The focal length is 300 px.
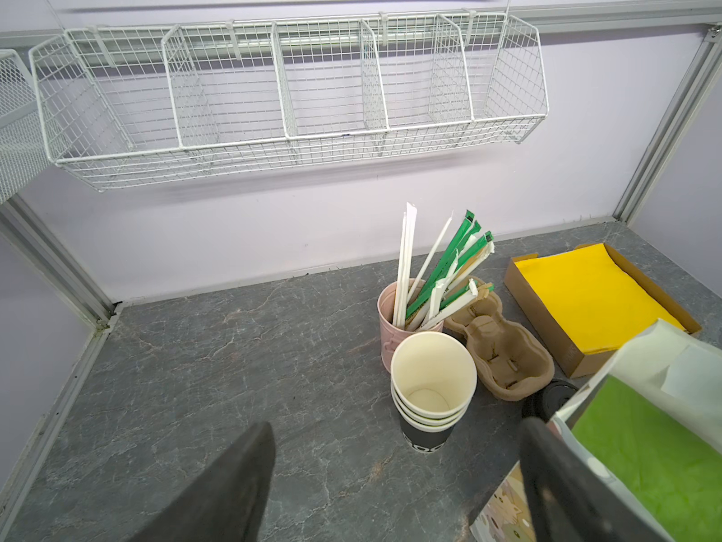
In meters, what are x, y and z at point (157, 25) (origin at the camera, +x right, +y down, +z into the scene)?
(-0.243, -0.277, 0.390)

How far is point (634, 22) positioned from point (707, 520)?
2.084 ft

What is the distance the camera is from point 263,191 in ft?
1.85

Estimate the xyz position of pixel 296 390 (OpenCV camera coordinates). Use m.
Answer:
(-0.093, 0.166, 0.467)

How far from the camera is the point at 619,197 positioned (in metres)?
0.70

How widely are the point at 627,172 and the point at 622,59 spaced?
263 millimetres

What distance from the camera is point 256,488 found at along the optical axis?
8.9cm

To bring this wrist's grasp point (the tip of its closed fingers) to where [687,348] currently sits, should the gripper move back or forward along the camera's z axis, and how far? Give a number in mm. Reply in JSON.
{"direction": "forward", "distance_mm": 84}

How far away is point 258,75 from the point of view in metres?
0.45

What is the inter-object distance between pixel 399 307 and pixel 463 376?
5.55 inches

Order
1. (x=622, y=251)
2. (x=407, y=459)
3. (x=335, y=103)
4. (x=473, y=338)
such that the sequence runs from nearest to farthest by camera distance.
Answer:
(x=407, y=459), (x=473, y=338), (x=335, y=103), (x=622, y=251)

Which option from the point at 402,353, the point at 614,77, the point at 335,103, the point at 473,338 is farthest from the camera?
the point at 614,77

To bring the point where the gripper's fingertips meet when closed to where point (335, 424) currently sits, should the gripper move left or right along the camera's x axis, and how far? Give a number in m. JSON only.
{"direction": "left", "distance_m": 0.042}

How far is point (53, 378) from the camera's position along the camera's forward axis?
54.5 cm

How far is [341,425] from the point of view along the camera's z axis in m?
0.42

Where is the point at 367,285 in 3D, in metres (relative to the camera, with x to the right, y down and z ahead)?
(0.017, 0.026, 0.605)

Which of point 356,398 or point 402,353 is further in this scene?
point 356,398

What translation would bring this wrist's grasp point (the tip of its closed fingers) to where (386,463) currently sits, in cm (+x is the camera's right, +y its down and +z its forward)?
(2.5, 17.7, 29.1)

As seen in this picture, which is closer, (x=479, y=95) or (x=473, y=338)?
(x=473, y=338)

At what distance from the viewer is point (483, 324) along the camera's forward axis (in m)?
0.45

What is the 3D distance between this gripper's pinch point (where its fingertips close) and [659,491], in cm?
23.1

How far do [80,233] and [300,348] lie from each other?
414 mm

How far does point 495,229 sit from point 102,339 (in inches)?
31.65

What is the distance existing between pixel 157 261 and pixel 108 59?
323 mm

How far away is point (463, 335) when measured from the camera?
0.45m

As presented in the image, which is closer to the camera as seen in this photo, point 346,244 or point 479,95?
point 479,95

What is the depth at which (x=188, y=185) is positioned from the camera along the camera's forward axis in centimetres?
53.9
